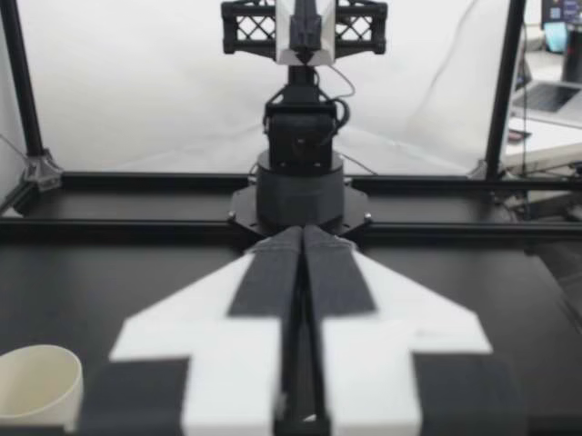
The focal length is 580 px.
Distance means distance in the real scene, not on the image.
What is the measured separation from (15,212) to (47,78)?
0.208m

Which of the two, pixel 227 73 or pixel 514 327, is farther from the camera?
pixel 227 73

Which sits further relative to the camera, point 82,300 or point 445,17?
point 445,17

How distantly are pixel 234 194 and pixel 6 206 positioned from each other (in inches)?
11.54

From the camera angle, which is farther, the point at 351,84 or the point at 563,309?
the point at 351,84

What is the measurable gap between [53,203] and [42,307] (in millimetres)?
247

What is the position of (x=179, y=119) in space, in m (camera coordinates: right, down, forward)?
(-0.194, -0.143, 0.872)

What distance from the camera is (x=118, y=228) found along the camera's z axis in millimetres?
715

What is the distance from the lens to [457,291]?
631mm

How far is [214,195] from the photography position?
2.679 feet

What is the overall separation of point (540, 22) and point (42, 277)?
139.2cm

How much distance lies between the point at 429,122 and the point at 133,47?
0.449 m

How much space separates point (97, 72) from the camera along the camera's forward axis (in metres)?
0.835

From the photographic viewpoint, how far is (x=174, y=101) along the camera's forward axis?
0.861 meters

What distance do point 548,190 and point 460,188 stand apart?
0.139 meters

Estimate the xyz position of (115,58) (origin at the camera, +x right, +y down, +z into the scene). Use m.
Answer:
(-0.276, -0.224, 0.829)

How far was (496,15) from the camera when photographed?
823 millimetres

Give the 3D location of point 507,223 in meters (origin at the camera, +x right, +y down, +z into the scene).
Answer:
(0.256, 0.012, 0.748)

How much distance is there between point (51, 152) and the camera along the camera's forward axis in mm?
874

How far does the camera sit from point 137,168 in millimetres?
899

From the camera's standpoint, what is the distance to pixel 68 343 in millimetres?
540
